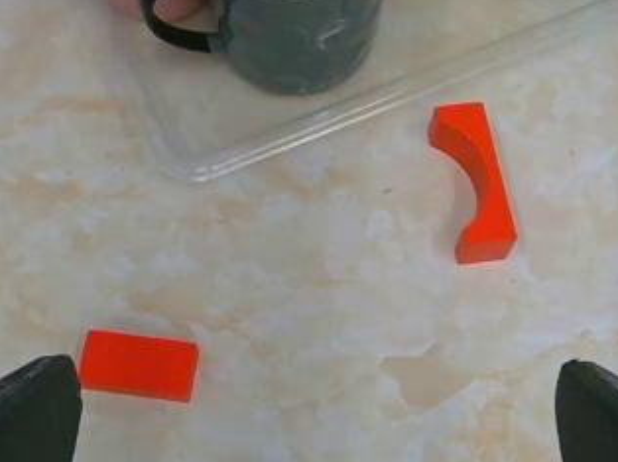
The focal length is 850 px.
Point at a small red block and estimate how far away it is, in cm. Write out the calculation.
Location: (142, 366)
Edge pixels: (80, 357), (196, 373)
Span in pixels = √((196 − 80)² + (373 − 357)²) = 117 px
Real span ≈ 5.2 cm
Distance = focal length × real span ÷ span in pixels = 850 × 5.2 ÷ 117 = 37.8 cm
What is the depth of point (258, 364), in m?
0.39
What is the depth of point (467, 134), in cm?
41.2
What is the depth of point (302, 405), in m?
0.39
